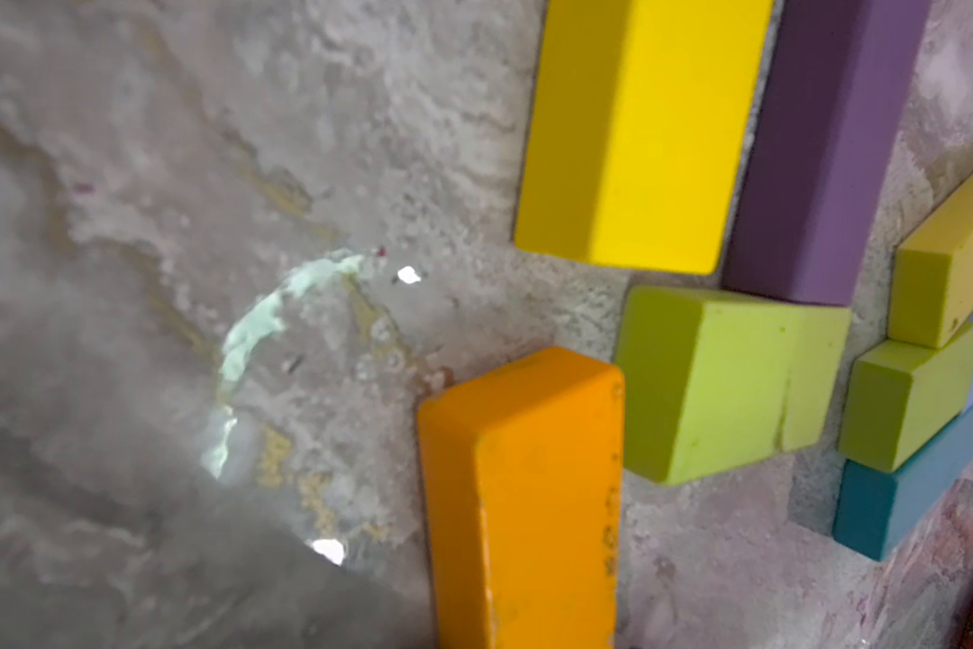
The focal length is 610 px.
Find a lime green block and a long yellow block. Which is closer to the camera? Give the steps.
Lime green block: pixel (718, 381), depth: about 10.2 cm
Long yellow block: pixel (644, 44), depth: about 7.3 cm
Compare the depths: 7.3 < 10.2
Closer to the camera: long yellow block
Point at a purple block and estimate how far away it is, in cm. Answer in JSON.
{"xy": [831, 121], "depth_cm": 10.8}
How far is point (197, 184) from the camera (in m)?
0.061
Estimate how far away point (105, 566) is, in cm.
6.4
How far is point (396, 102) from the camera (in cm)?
7.2
